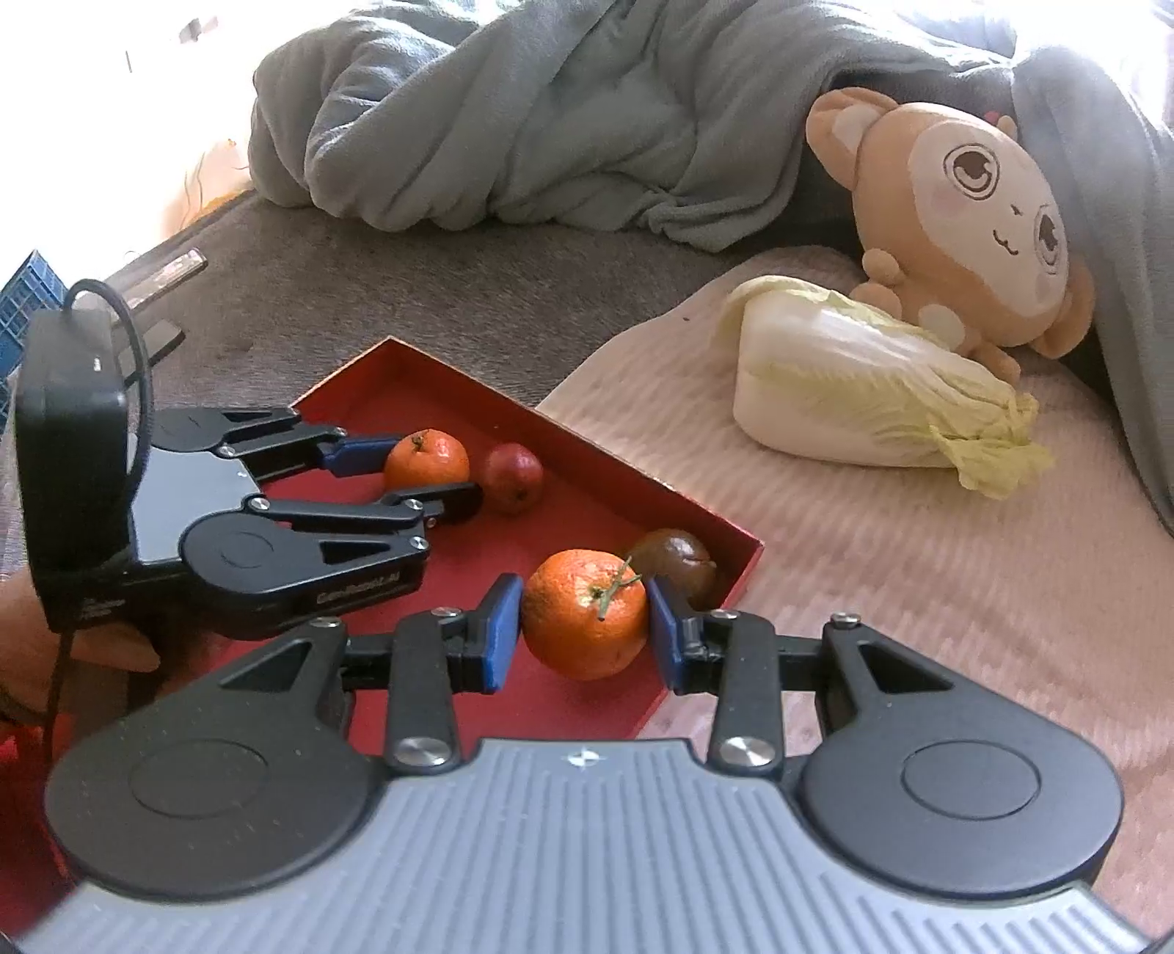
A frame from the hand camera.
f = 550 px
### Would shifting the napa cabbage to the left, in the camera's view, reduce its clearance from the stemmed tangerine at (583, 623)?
Yes.

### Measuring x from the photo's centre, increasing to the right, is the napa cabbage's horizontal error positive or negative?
Positive.

